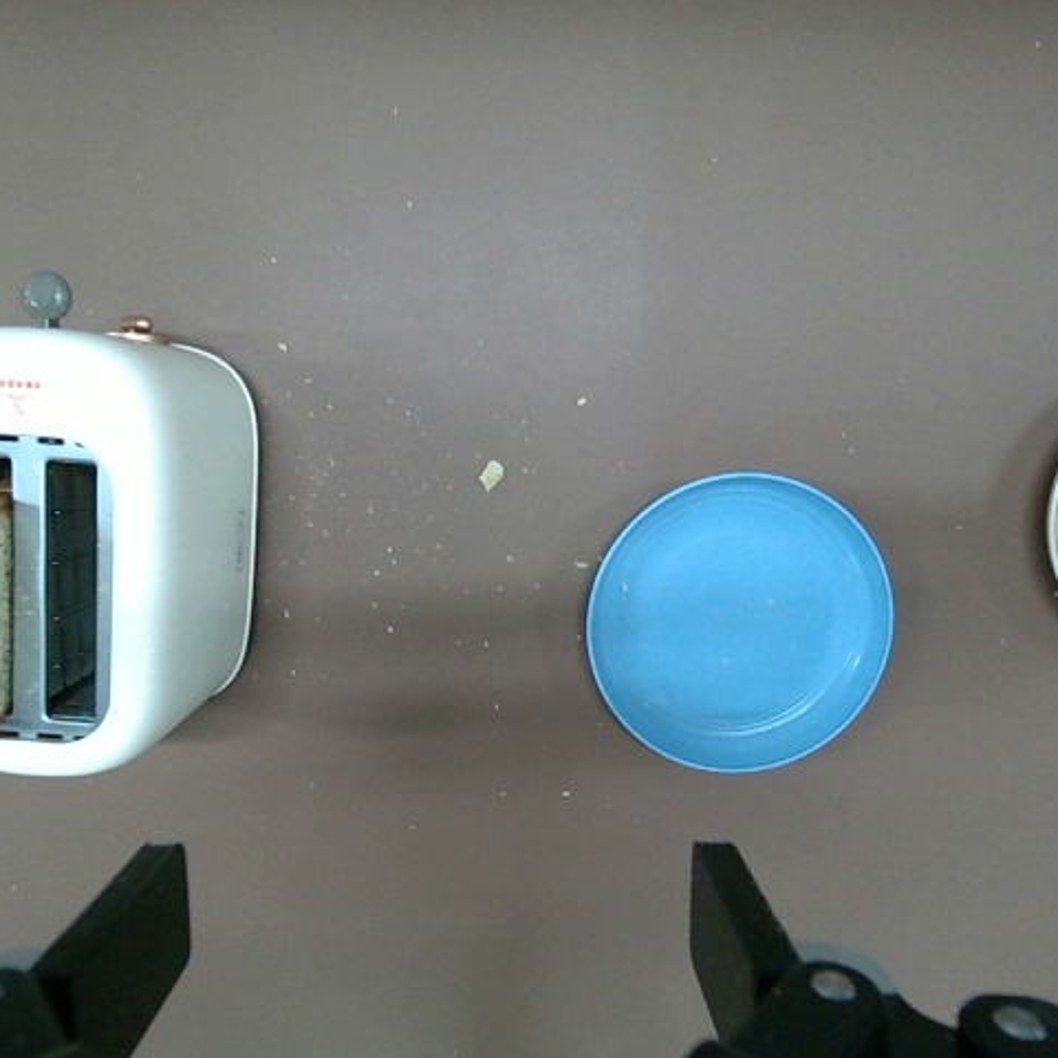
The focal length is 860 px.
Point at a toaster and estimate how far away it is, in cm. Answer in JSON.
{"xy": [120, 435], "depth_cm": 40.0}
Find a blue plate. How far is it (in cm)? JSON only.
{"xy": [741, 616], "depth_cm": 56.8}
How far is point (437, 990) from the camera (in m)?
0.614
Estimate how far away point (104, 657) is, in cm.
41.5
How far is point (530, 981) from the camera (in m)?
0.612
